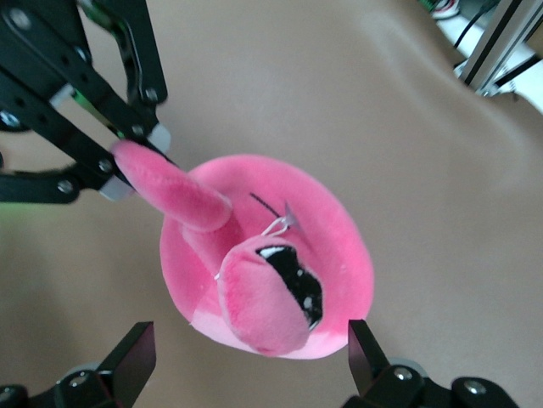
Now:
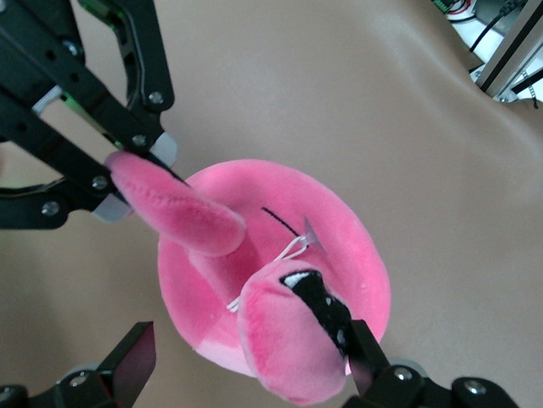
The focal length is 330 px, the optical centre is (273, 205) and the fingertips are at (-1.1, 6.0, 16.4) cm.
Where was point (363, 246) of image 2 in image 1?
[345, 231]
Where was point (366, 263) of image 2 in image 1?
[347, 247]
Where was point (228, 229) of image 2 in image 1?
[215, 206]
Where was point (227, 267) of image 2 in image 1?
[215, 242]
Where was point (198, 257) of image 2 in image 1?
[189, 233]
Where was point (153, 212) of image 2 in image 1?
[150, 189]
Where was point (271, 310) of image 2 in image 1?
[245, 274]
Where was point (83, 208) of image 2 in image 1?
[92, 187]
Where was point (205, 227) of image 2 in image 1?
[194, 203]
